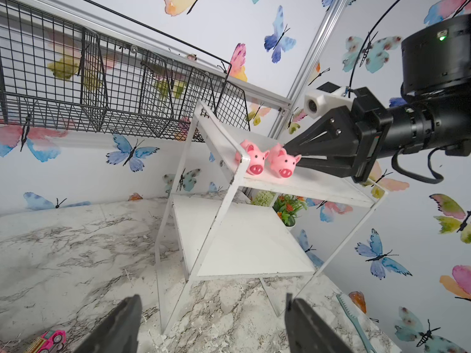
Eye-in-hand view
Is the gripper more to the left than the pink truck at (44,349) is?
no
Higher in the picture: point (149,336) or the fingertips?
the fingertips
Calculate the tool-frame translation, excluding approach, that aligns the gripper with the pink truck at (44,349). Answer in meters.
left: 0.238 meters, down: 0.241 meters
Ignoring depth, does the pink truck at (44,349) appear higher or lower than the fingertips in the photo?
lower
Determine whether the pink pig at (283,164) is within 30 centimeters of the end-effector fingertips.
yes
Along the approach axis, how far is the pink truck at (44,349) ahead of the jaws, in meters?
approximately 0.107 meters
